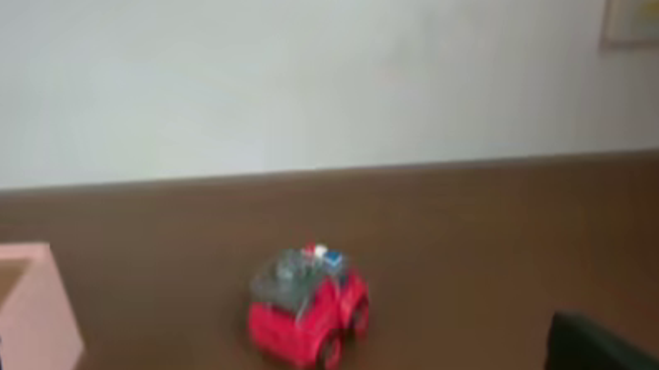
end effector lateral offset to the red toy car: 3 centimetres right
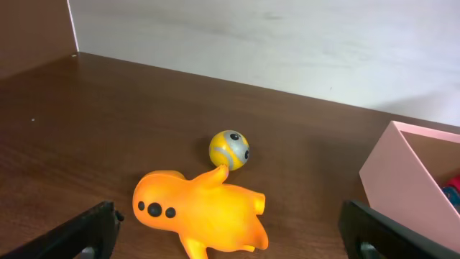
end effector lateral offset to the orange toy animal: 3 centimetres left
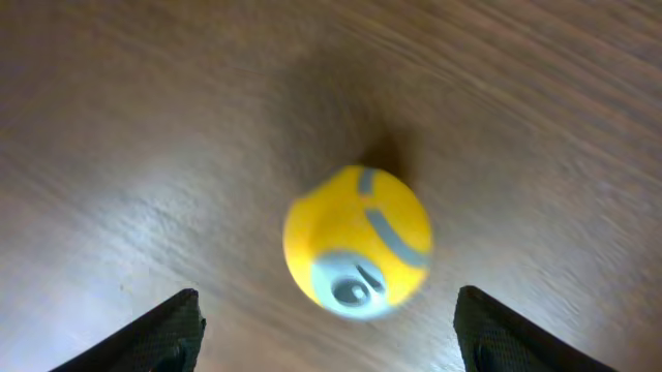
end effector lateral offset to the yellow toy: 1 centimetre right
